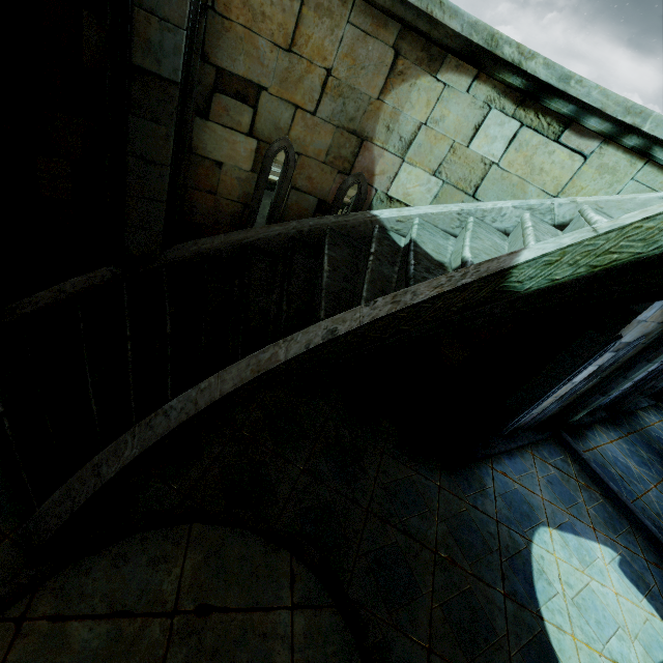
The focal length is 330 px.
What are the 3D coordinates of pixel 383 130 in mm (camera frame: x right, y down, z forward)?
(585, -2253, 3707)

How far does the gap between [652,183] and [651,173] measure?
0.10m

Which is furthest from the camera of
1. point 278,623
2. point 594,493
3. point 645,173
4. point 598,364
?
point 594,493

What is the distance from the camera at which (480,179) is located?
12.4ft

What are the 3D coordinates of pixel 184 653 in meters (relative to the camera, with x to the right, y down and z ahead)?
(-1.14, 2.49, 2.57)

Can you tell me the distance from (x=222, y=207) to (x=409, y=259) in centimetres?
262

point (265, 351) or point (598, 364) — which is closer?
point (265, 351)

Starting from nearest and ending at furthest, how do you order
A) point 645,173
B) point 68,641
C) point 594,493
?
point 68,641
point 645,173
point 594,493

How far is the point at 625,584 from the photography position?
15.8 ft

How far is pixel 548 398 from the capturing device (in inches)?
208

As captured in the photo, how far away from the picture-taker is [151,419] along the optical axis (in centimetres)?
260

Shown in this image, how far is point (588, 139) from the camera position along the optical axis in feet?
10.8

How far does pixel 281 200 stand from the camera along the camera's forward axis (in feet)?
13.5

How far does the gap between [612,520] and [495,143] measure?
655 centimetres

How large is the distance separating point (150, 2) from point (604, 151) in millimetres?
4171

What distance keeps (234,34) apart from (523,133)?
3.00 meters

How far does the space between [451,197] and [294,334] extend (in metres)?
2.83

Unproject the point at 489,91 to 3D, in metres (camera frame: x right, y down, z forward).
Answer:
(1.60, -2.44, 3.37)

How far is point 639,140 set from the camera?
121 inches

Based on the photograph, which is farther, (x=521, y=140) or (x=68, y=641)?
(x=521, y=140)

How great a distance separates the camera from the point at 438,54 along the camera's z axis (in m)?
3.29

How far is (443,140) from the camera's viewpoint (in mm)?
3666

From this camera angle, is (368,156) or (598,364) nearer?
(368,156)
